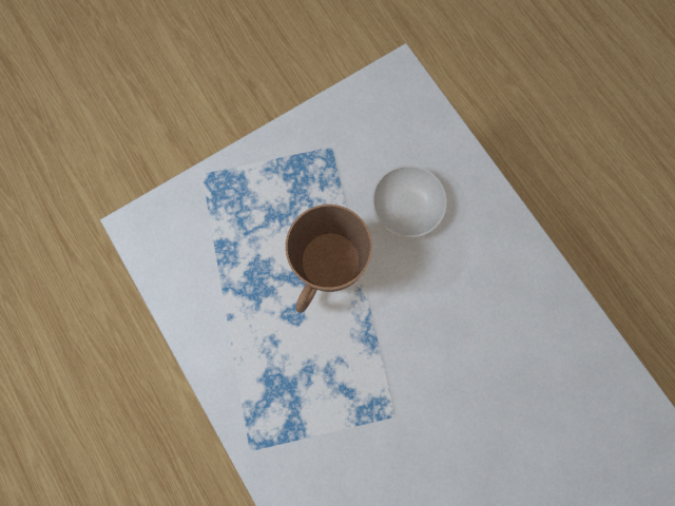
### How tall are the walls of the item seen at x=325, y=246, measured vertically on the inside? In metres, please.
~0.12 metres

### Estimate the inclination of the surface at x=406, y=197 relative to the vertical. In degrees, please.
~90°

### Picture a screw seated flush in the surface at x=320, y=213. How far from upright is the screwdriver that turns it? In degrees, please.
~89°

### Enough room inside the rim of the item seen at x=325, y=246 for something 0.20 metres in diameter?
no

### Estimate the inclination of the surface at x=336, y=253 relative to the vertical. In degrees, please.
~90°

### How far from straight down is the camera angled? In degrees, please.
~9°

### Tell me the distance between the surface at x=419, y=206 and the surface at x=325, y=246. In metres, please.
~0.15 metres

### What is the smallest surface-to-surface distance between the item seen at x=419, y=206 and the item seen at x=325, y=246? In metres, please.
~0.04 metres

